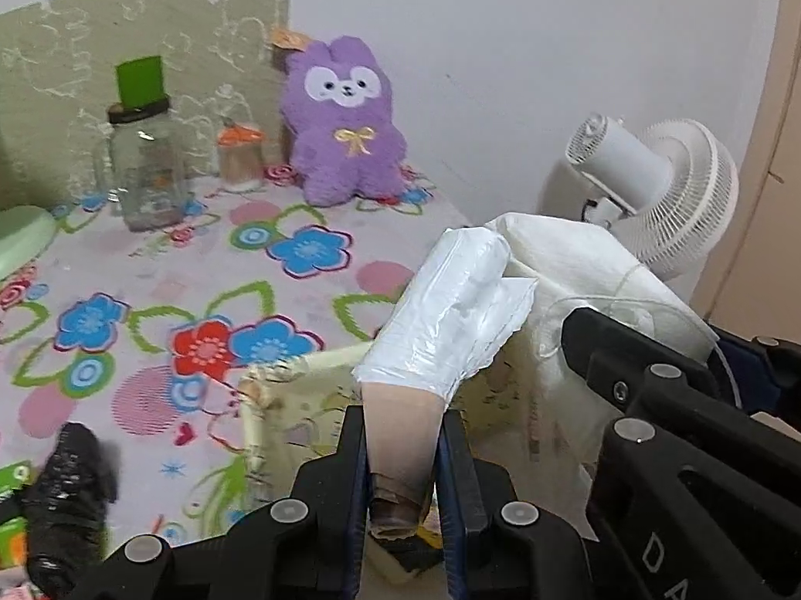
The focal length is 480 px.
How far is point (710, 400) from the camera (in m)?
0.075
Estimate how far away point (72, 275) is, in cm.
40.3
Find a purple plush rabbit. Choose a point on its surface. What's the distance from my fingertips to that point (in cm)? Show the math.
Where the fingertips would meet: at (396, 422), depth ≈ 13.1 cm
Purple plush rabbit: at (334, 98), depth ≈ 50.3 cm
Ahead = object depth - fingertip depth = 50.3 - 13.1 = 37.2 cm
Right of the fingertips ≈ -7.1 cm
Down from the fingertips ≈ -26.1 cm
Straight-line distance = √(ahead² + right² + down²) = √(37.2² + (-7.1)² + (-26.1)²) = 46.0 cm
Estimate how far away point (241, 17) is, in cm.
49.5
